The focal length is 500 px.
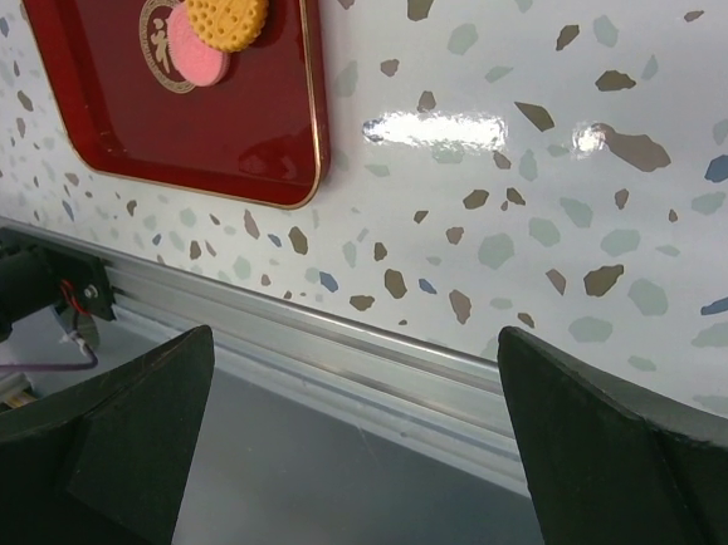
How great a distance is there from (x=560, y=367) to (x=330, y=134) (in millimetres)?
196

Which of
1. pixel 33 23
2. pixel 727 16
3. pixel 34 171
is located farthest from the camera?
pixel 34 171

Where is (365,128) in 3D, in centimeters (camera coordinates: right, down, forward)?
(0.1, -7.4, 25.5)

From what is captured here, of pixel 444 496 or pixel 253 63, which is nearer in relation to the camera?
pixel 253 63

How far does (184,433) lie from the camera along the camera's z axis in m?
0.12

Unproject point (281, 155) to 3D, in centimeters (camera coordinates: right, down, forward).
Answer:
(-4.9, -6.9, 29.0)

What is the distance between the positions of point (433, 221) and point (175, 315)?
27.8 centimetres

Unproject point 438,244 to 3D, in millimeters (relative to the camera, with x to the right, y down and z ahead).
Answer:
(39, -15, 261)

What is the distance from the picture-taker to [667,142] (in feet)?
0.61

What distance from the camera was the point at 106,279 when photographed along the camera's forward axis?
1.556 feet

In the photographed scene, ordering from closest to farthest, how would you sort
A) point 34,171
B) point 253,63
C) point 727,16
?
point 727,16 < point 253,63 < point 34,171

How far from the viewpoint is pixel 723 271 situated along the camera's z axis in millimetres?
196

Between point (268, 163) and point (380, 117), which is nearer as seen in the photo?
point (380, 117)

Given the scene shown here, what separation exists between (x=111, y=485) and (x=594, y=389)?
9.1cm

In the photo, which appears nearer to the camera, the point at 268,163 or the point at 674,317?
the point at 674,317

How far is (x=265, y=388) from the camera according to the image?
1.329 feet

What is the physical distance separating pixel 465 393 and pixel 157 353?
21.6 cm

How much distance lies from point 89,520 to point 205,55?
259 millimetres

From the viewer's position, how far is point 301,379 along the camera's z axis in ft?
1.23

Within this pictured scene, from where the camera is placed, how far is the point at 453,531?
1.155 ft

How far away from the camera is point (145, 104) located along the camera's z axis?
33.6cm

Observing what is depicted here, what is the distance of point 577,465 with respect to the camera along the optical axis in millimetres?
96

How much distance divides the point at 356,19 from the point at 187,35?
0.11m
